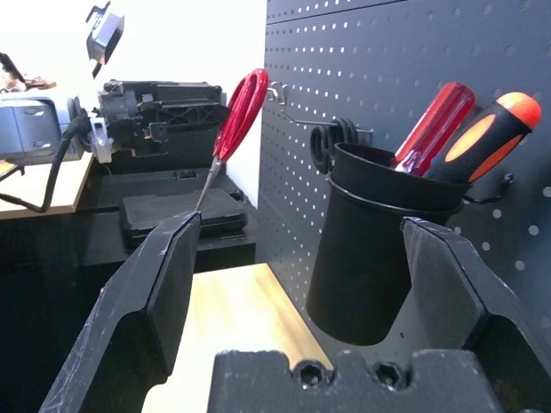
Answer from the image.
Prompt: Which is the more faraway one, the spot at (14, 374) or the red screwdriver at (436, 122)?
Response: the spot at (14, 374)

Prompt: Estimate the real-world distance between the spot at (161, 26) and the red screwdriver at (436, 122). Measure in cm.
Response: 147.5 centimetres

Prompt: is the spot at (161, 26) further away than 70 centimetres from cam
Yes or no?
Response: yes

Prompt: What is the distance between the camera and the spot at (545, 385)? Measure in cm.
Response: 6.5 centimetres

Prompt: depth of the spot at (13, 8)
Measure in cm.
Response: 155.3 centimetres

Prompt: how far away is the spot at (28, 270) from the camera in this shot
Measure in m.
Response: 0.745 metres

